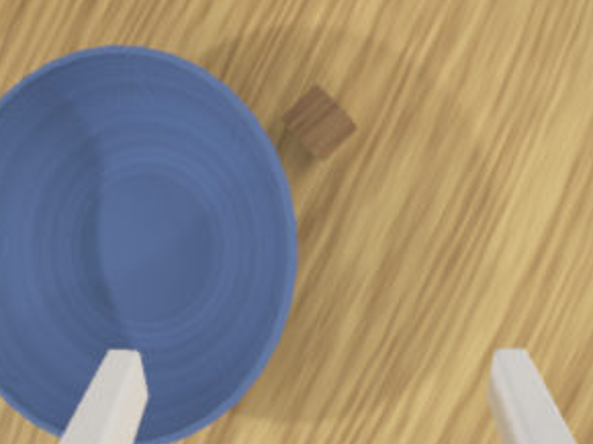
Q1. Find the depth of point (x=150, y=166). I need it in centimeters.
A1. 25.4

Q2. Judging from the image, how far is the cube at (x=320, y=123) from the bowl at (x=121, y=240) (centimeters)?
A2. 9.6

Q3. Work out how far the bowl at (x=121, y=240) is from the camera's viewpoint. I need it in centimeters.
A3. 25.6

Q4. Can you measure point (x=82, y=66) to point (x=150, y=166) (centimeters)?
A4. 5.2

